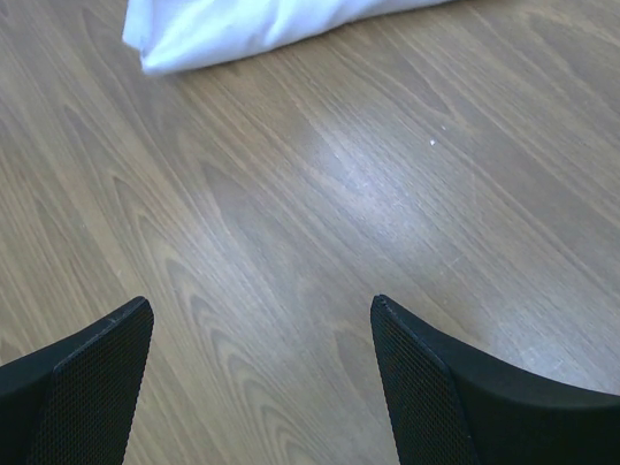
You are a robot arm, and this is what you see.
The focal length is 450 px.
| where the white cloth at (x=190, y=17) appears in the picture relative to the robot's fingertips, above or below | above |
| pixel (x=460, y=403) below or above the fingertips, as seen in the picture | below |
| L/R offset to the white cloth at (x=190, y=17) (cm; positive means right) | -5 |
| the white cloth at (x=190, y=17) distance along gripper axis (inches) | 10 |
